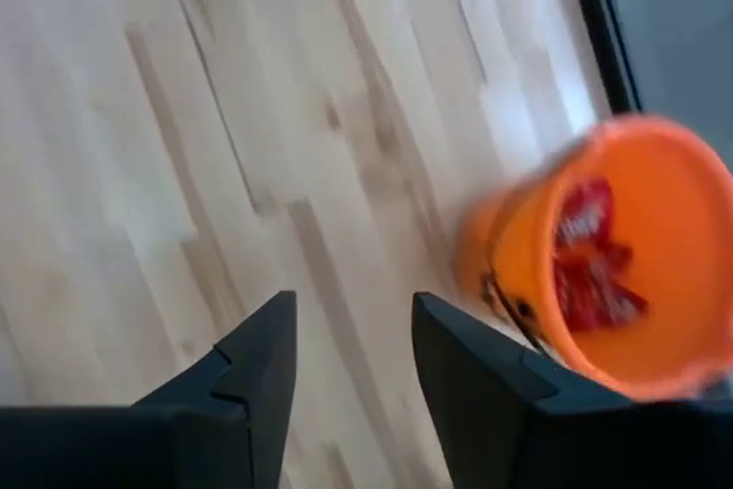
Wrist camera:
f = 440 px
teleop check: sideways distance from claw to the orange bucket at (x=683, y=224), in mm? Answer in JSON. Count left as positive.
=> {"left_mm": -240}
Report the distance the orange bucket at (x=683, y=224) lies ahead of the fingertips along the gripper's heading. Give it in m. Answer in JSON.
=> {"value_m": 0.195}
